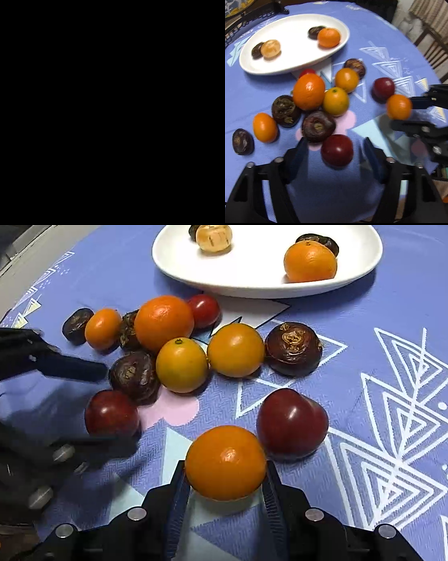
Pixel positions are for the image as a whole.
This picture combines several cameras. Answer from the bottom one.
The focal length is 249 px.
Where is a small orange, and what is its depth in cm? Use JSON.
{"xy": [225, 461], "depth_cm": 10.0}
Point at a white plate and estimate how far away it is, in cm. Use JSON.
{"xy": [366, 263], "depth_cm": 17.6}
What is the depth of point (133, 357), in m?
0.178
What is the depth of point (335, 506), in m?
0.127
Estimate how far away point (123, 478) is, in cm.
15.5
